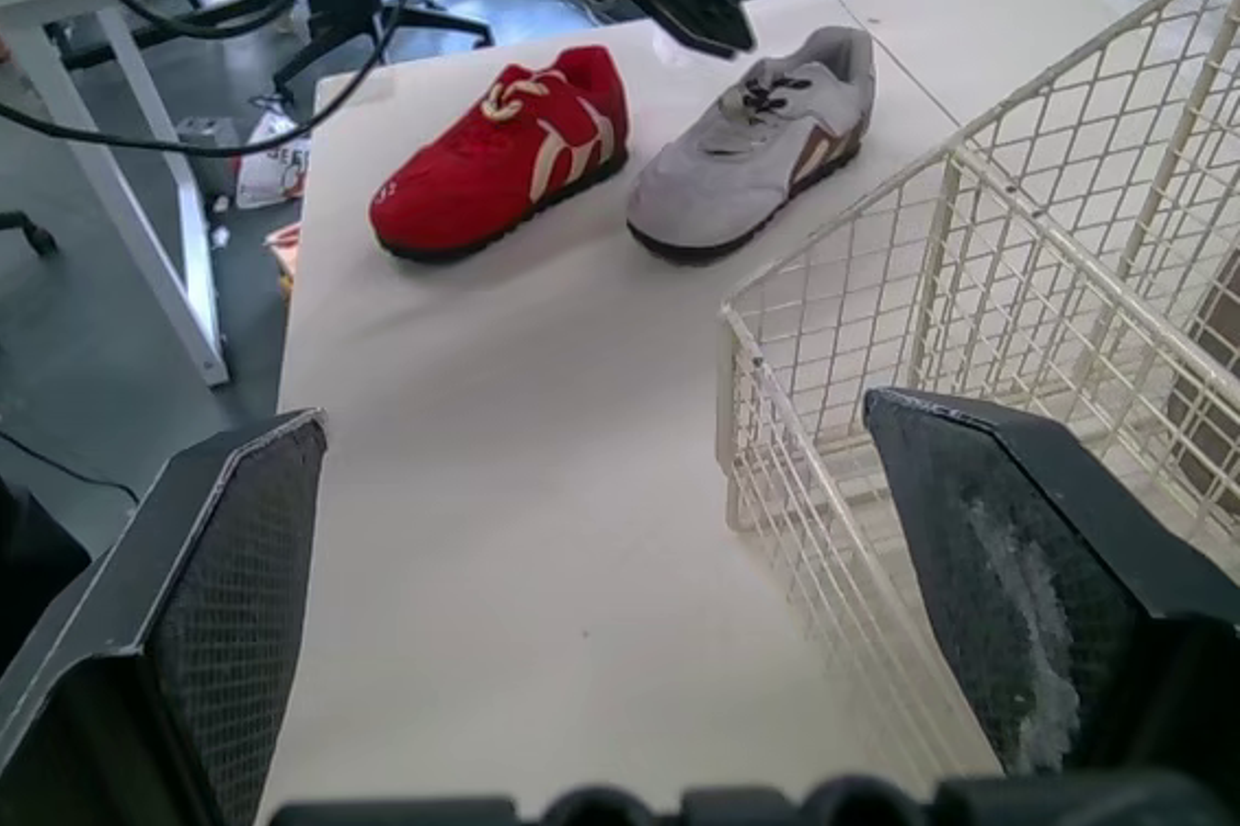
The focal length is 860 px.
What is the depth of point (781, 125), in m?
0.435
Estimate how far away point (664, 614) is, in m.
0.305
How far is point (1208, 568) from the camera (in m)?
0.061
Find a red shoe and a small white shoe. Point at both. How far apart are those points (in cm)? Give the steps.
Red shoe: pixel (542, 139), depth: about 45.5 cm
Small white shoe: pixel (785, 128), depth: about 43.5 cm
Offset in the image plane: about 12.4 cm
Depth offset = 45.5 - 43.5 = 2.0 cm
Total distance = sqrt(offset in the image plane^2 + depth offset^2) = sqrt(12.4^2 + 2.0^2) = 12.6 cm
